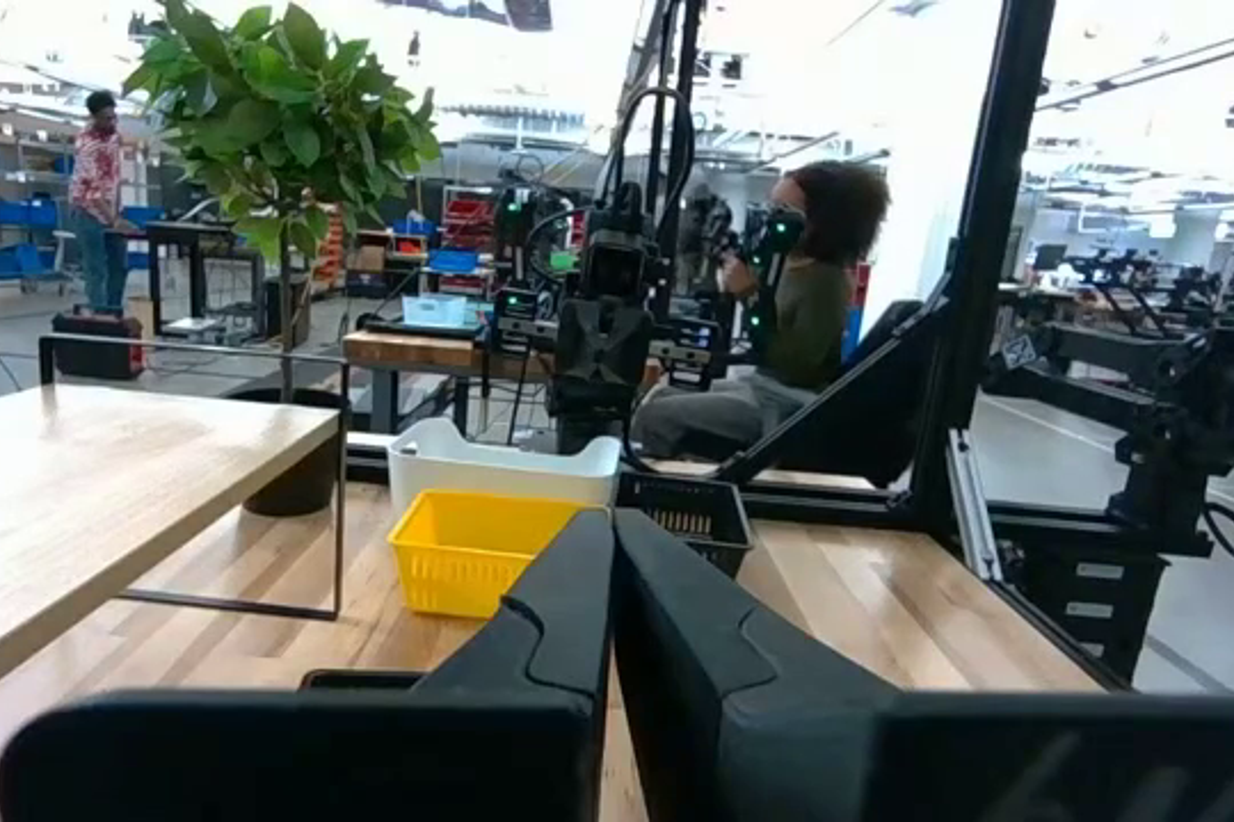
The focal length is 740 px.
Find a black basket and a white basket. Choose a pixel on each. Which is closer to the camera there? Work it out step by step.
Black basket: pixel (693, 505), depth ≈ 69.5 cm
White basket: pixel (435, 460), depth ≈ 60.1 cm
Comparison: 60.1 < 69.5
Answer: white basket
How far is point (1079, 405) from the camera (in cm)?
78.4
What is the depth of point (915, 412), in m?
0.775
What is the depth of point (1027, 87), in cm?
66.0
